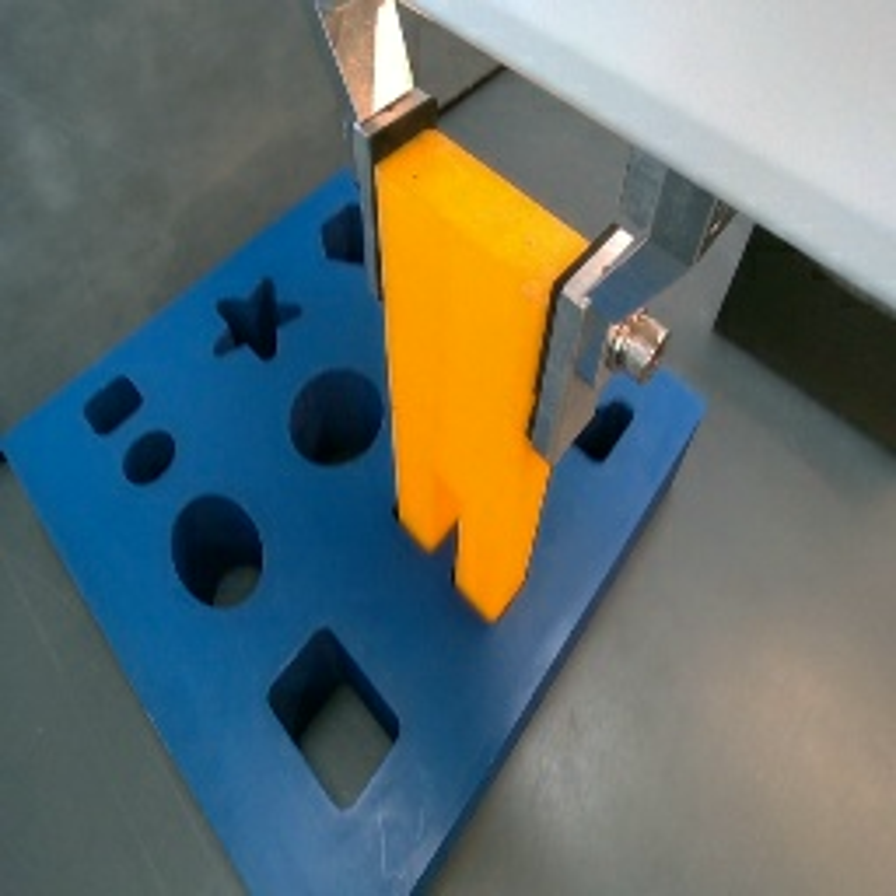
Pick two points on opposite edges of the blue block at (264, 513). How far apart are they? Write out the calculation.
True size: about 23.6 cm
Edge pixels: (65, 392), (543, 683)
Size in the image = sqrt((543 - 65)^2 + (683 - 392)^2) = 560 px
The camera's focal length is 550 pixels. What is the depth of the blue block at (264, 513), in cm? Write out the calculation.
Distance from the camera = focal length * true size / size in the image = 550 * 23.6 / 560 = 23.2 cm
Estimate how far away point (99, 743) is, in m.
0.232
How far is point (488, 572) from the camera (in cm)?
18.4
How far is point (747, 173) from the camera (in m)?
0.065
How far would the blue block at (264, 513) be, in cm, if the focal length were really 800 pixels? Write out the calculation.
Distance from the camera = focal length * true size / size in the image = 800 * 23.6 / 560 = 33.7 cm
